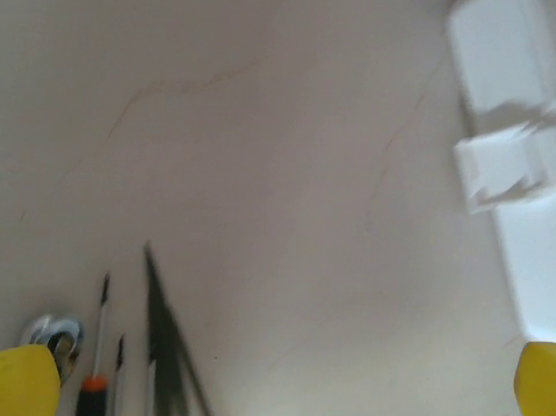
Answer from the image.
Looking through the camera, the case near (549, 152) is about 270 millimeters away.
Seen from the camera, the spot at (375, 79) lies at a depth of 298 millimeters.
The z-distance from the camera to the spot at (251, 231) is 259 millimeters.
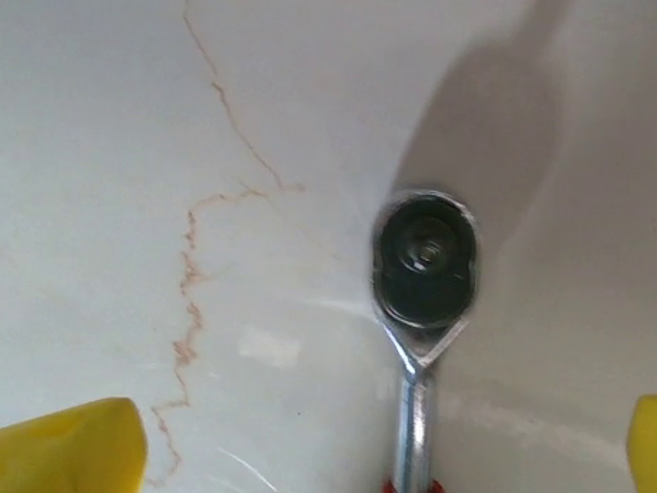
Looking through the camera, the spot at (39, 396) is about 171 millimeters away.
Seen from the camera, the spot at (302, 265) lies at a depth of 150 millimeters.
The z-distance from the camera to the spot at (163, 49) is 140 millimeters.
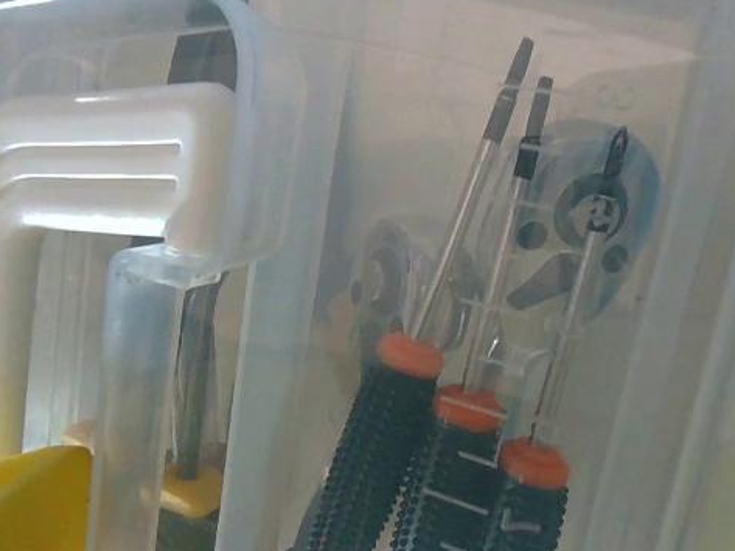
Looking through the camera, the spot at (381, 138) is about 190 millimeters away.
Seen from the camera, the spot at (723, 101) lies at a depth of 149 millimeters.
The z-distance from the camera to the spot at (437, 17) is 179 millimeters.
